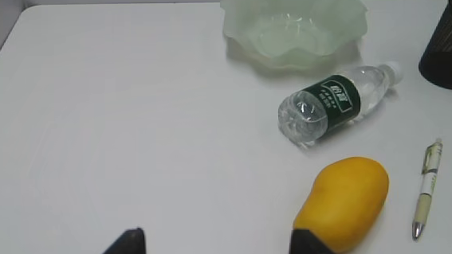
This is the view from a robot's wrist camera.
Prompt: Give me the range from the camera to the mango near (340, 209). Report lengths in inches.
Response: The mango near (340, 209) lies at roughly 13.5 in from the camera.

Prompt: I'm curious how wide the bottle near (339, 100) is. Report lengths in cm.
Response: In reality, the bottle near (339, 100) is 5.7 cm wide.

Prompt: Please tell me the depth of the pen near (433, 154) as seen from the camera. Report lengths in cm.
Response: The pen near (433, 154) appears at a camera distance of 43.6 cm.

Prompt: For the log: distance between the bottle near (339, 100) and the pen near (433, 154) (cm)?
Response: The segment joining the bottle near (339, 100) and the pen near (433, 154) has a length of 11.9 cm.

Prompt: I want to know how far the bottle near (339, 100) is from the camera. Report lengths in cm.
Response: Looking through the camera, the bottle near (339, 100) is about 43.2 cm away.

